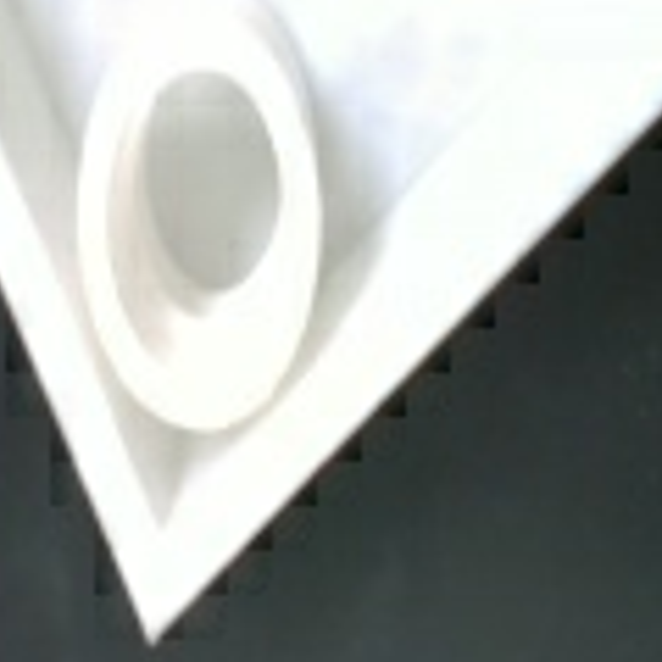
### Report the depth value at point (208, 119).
The depth is 137 mm.

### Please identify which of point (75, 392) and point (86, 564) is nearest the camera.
Point (75, 392), it seems.

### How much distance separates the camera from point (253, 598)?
Roughly 157 mm.

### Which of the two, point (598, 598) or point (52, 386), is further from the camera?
Point (598, 598) is the more distant one.

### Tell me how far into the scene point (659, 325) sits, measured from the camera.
The camera is 153 mm from point (659, 325).

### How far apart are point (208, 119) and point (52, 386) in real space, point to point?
About 35 mm, straight-line.

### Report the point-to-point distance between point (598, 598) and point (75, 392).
approx 96 mm

